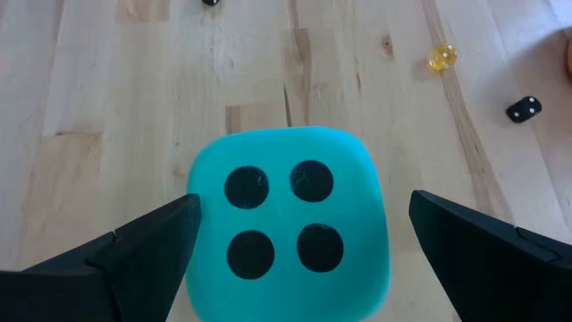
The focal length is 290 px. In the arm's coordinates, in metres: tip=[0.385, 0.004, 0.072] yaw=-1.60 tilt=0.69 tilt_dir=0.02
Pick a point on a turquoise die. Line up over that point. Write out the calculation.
Turquoise die: pixel (288, 219)
Going straight down, the gripper lands at: (312, 209)
Offset right in the picture: about -0.009 m
Offset up in the picture: about -0.003 m
Picture right, in the arm's axes = (cos(yaw), sin(yaw)) = (cos(-1.60), sin(-1.60)) = (-0.029, -1.000)
Picture up, in the arm's axes = (-sin(yaw), cos(yaw)) = (1.000, -0.029)
Move = offset right * picture right + offset up * picture up = -0.009 * (-0.029, -1.000) + (-0.003) * (1.000, -0.029) = (-0.003, 0.009) m
Goal = tip + move = (0.385, 0.004) + (-0.003, 0.009) = (0.382, 0.013) m
Length of the move = sqrt((-0.003)^2 + 0.009^2) = 0.009 m
Lined up already (within 0.02 m)? 0.009 < 0.02, so yes
